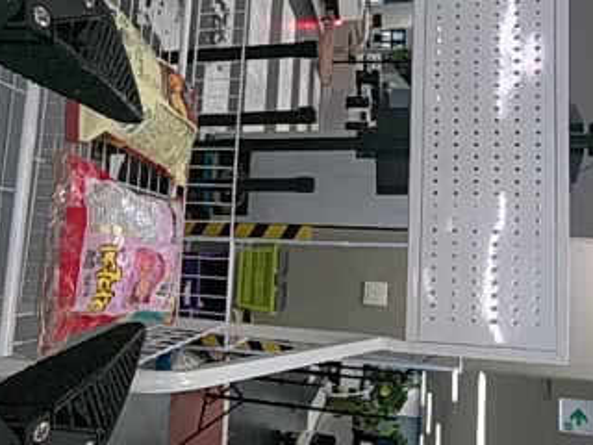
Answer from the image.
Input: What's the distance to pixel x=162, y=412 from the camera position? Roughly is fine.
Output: 2.13 meters.
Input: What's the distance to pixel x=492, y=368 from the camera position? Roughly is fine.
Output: 1.96 meters.
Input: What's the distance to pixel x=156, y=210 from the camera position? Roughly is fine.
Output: 0.47 meters.
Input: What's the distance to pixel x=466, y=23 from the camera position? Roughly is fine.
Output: 0.54 meters.
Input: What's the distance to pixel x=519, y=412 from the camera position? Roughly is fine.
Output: 2.87 meters.
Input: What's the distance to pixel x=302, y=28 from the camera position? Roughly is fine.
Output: 5.93 meters.
